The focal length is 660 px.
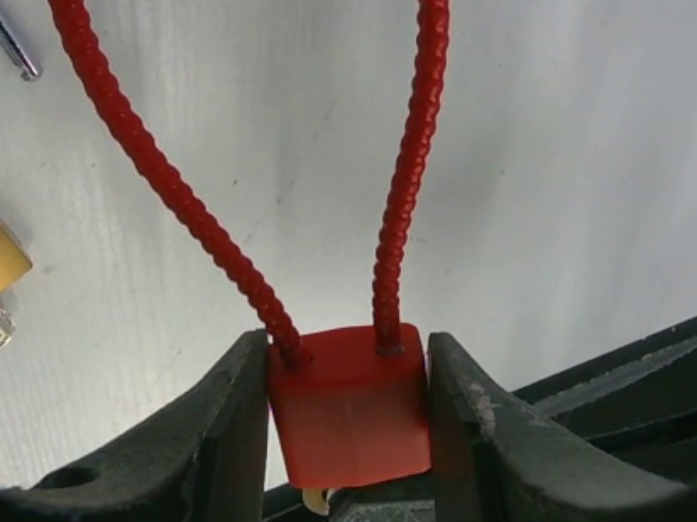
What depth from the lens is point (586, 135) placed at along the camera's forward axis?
13.08 inches

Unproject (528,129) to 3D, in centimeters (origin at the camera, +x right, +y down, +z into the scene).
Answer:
(8.5, -6.2, 30.8)

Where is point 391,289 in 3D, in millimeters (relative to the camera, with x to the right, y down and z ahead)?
(9, 6, 131)

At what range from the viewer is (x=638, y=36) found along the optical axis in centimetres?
31.7

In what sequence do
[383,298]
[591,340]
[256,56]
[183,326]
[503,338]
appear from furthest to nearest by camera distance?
[591,340] > [503,338] > [183,326] > [256,56] > [383,298]

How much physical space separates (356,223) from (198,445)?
201mm

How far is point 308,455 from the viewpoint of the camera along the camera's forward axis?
0.138 m

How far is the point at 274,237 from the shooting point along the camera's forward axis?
0.861 ft

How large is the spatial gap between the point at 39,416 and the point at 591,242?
0.297 m

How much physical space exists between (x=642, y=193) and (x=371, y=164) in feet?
0.653

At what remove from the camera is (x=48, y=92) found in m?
0.194

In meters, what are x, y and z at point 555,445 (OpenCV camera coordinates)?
(0.026, 0.023, 0.084)

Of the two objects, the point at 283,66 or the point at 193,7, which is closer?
the point at 193,7

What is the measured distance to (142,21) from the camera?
7.80 inches

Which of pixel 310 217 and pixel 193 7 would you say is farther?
pixel 310 217

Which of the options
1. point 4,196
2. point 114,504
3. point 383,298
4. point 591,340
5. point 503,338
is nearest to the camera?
point 114,504

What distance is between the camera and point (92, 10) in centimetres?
19.0

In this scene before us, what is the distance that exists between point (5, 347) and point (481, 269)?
0.720 ft

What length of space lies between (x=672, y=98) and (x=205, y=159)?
0.264m

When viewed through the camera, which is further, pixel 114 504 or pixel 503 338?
pixel 503 338

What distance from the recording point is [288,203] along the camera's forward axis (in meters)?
0.258

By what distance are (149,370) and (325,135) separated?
11.5 centimetres

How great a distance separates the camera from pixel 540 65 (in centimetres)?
29.2
